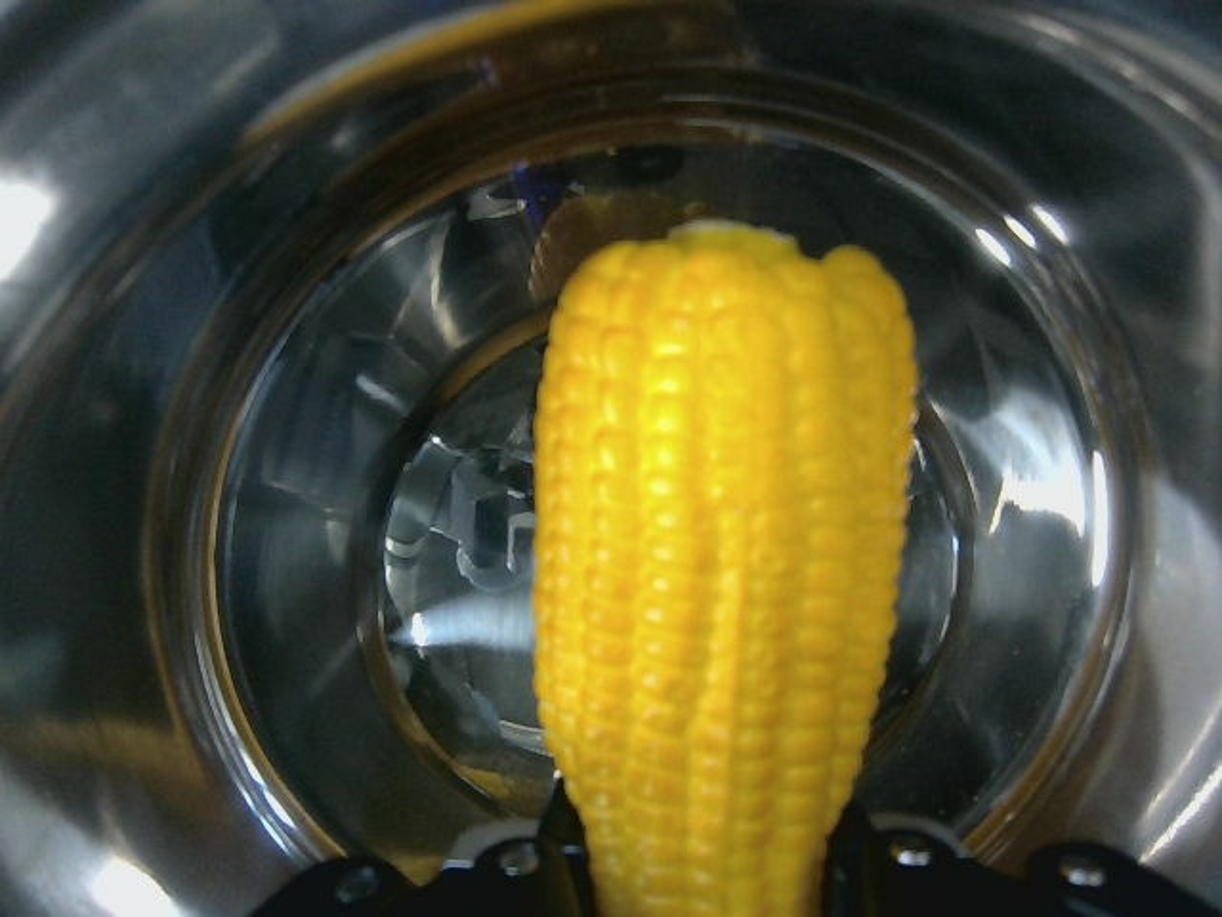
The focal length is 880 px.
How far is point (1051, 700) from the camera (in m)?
0.179
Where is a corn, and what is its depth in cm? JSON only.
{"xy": [722, 421], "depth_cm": 10.8}
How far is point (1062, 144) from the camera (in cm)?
13.4
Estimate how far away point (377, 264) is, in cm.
15.5
